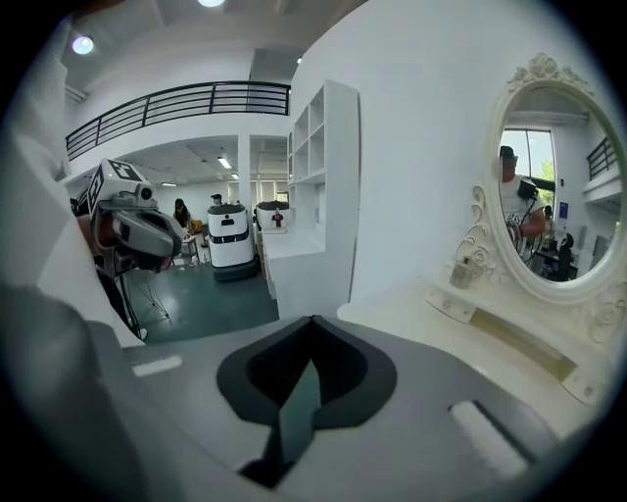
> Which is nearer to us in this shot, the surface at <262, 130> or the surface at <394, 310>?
The surface at <394, 310>
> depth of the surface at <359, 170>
96.1 centimetres
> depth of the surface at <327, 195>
93.2 centimetres
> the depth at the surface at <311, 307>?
116.6 centimetres
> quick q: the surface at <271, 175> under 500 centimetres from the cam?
Yes
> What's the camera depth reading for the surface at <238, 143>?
245.2 centimetres
